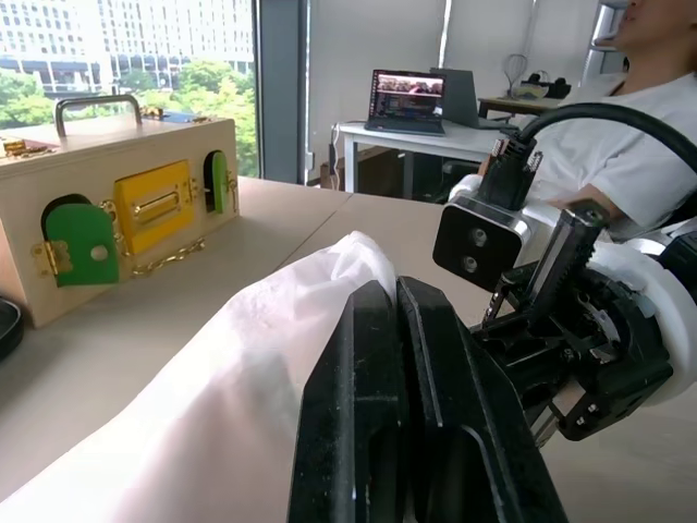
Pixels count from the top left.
(1) Can you tell how far the spot at pixel (70, 399) is from the camera? Roughly is fine.
Solution: approximately 287 mm
(2) Can you tell how far the white shirt at (611, 141) is from the camera? Roughly is fine.
Solution: approximately 856 mm
(3) Can you tell how far the spot at pixel (125, 183) is from the camera? Roughly is fine.
Solution: approximately 382 mm
(4) Can you tell how far the spot at pixel (56, 326) is from the camera? Roughly is fine.
Solution: approximately 352 mm
(5) Can you tell how far the spot at pixel (326, 351) is from the camera? Roughly is fine.
Solution: approximately 72 mm
(6) Can you tell how far the spot at pixel (228, 178) is from the camera? Roughly is fine.
Solution: approximately 530 mm
